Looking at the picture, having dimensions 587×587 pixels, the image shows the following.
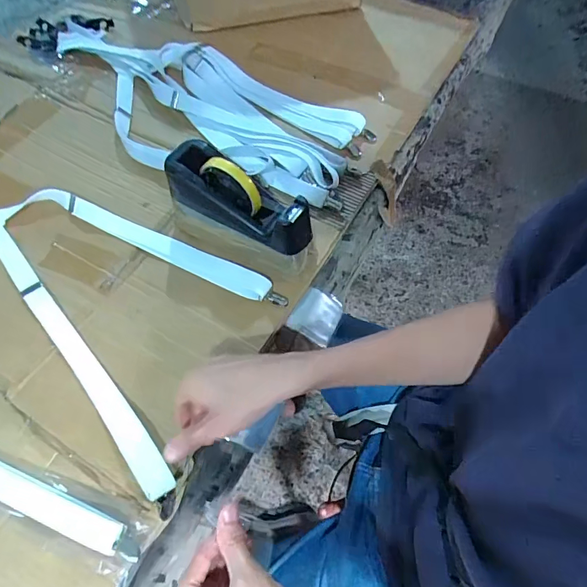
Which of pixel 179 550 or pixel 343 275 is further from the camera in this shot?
pixel 343 275

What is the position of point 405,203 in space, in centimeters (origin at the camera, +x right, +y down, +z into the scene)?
(43.6, -34.8, 158.0)

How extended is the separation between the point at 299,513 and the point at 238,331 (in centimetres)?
80.1

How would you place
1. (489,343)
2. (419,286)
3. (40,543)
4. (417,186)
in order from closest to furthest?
1. (489,343)
2. (40,543)
3. (419,286)
4. (417,186)

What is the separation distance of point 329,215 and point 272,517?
0.871 metres

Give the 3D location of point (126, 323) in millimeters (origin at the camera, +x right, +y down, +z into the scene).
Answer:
(-208, 37, 506)

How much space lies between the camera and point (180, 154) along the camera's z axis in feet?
1.580

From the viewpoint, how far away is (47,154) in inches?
24.82

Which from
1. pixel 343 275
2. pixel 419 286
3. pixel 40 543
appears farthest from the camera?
pixel 419 286

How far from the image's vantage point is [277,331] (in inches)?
19.81

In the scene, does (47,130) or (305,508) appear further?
(305,508)

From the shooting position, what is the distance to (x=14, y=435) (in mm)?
447

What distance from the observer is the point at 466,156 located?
1.740 metres

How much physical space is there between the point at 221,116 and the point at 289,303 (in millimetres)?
332

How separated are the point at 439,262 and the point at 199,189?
1.176 meters

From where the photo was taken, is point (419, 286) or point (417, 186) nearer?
point (419, 286)

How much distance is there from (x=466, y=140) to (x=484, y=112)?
0.210m

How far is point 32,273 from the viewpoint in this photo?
0.532 m

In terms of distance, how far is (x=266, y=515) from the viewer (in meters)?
1.086

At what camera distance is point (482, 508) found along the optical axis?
0.974ft

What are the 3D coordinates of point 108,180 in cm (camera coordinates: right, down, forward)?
(-27.9, -17.1, 61.3)

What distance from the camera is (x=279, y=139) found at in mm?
607

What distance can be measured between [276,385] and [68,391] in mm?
263
